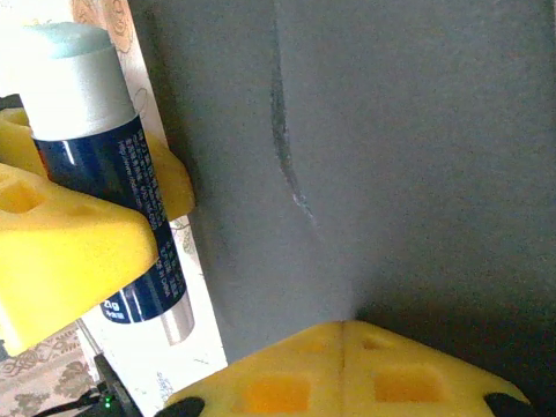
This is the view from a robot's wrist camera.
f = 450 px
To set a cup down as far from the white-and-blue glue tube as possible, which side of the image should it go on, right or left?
right

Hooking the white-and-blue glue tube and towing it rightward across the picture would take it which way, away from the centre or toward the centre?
toward the centre

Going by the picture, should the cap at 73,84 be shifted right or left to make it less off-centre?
right

